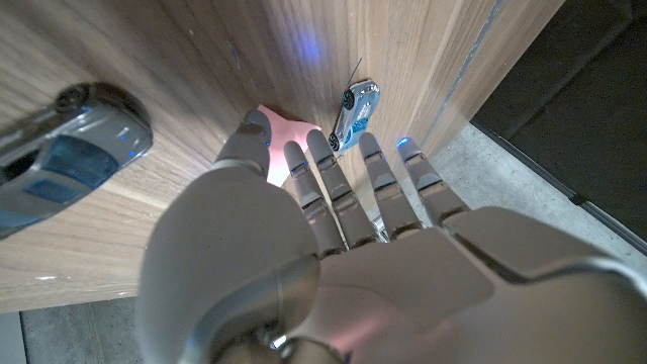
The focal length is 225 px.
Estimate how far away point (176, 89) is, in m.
0.106
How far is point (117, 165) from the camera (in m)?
0.100
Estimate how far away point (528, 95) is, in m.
0.536
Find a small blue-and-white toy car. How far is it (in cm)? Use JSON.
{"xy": [354, 112], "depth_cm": 19.4}
